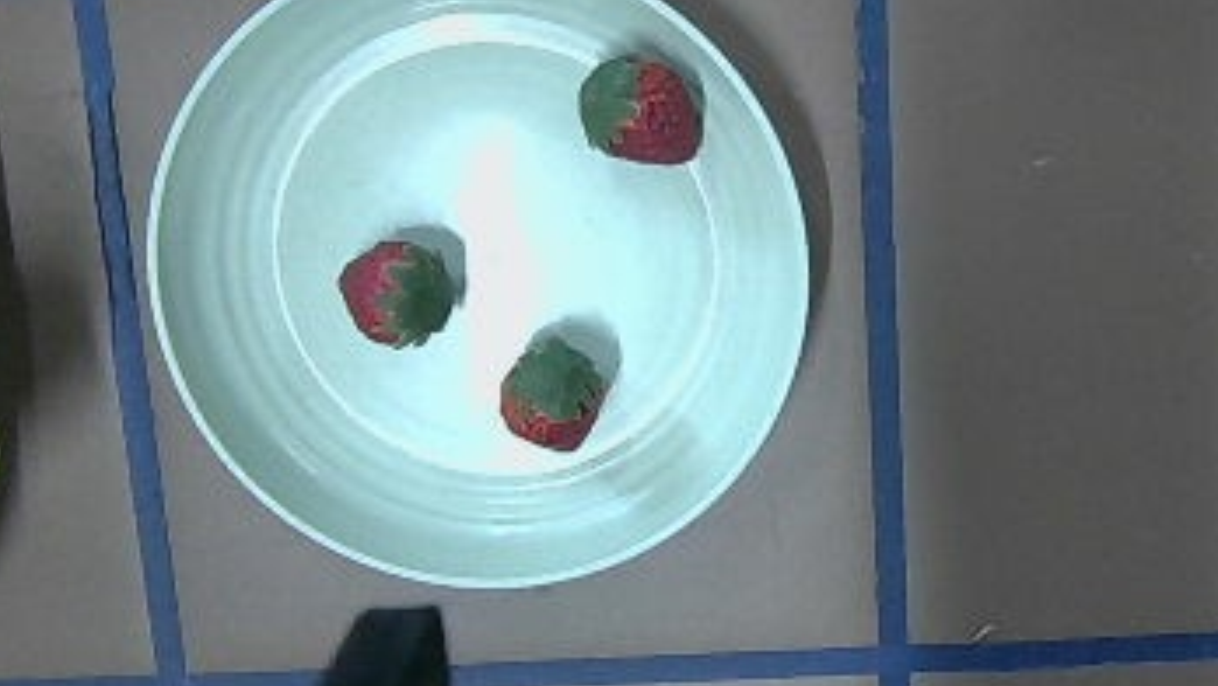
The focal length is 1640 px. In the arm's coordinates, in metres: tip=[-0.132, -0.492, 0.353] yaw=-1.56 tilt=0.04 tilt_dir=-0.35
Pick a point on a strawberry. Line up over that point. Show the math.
Strawberry: pixel (635, 103)
Where the gripper would land: (870, 174)
Gap right in the image ≈ -0.068 m
Gap up in the image ≈ 0.026 m
Image right, in the arm's axes = (cos(yaw), sin(yaw)) = (cos(-1.56), sin(-1.56)) = (0.011, -1.000)
Image up, in the arm's axes = (-sin(yaw), cos(yaw)) = (1.000, 0.011)
Move = gap right × image right + gap up × image up = -0.068 × (0.011, -1.000) + 0.026 × (1.000, 0.011) = (0.025, 0.068) m
Goal = tip + move = (-0.132, -0.492) + (0.025, 0.068) = (-0.107, -0.424) m
Length of the move = √(0.025² + 0.068²) = 0.072 m
Lined up before moving (within 0.02 m)? 0.072 ≥ 0.02, so no
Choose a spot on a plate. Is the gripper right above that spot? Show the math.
Plate: pixel (393, 103)
Where the gripper would land: (870, 174)
Gap right in the image ≈ -0.144 m
Gap up in the image ≈ 0.025 m
Image right, in the arm's axes = (cos(yaw), sin(yaw)) = (cos(-1.56), sin(-1.56)) = (0.011, -1.000)
Image up, in the arm's axes = (-sin(yaw), cos(yaw)) = (1.000, 0.011)
Move = gap right × image right + gap up × image up = -0.144 × (0.011, -1.000) + 0.025 × (1.000, 0.011) = (0.023, 0.144) m
Goal = tip + move = (-0.132, -0.492) + (0.023, 0.144) = (-0.109, -0.348) m
Length of the move = √(0.023² + 0.144²) = 0.146 m
Lined up (within 0.02 m)? 0.146 ≥ 0.02, so no
